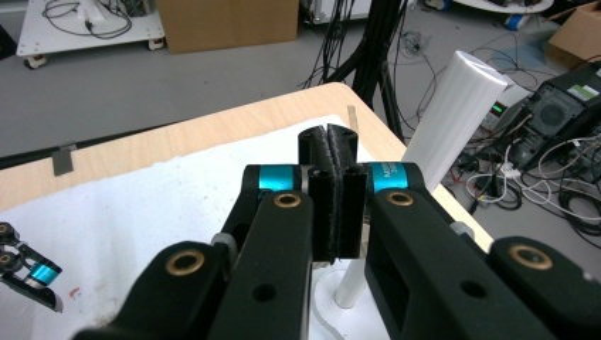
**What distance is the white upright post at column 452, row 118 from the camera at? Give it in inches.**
4.4 inches

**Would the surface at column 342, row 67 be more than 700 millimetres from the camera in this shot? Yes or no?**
yes

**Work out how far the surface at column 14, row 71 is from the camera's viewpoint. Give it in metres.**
1.492 metres

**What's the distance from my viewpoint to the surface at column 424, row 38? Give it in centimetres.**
202.2 centimetres

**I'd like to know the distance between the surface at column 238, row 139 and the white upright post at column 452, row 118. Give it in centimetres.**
36.5 centimetres

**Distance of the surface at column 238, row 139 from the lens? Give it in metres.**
0.447 metres

